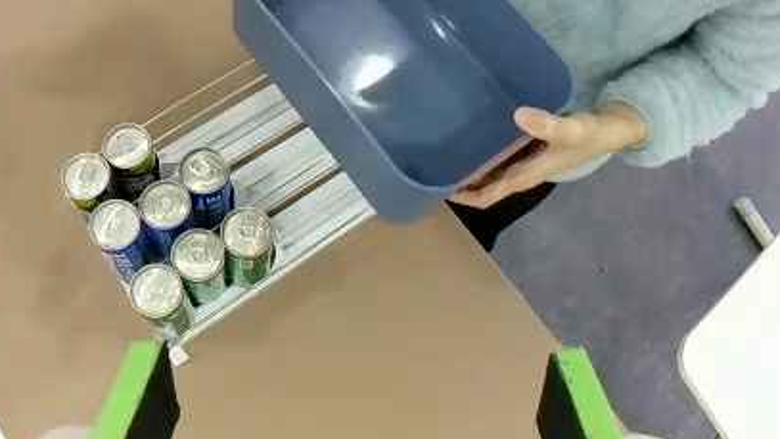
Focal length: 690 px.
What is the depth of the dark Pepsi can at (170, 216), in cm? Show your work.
Actual size ~ 4.9 cm
Opposite edges: (144, 226), (191, 210)
Size in the image = sqrt((191 - 144)**2 + (226 - 210)**2) = 50 px
Distance from the camera = focal length * actual size / size in the image = 690 * 4.9 / 50 = 67.6 cm
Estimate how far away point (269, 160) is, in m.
0.841
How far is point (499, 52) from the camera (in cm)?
64.7
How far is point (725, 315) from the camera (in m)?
0.846
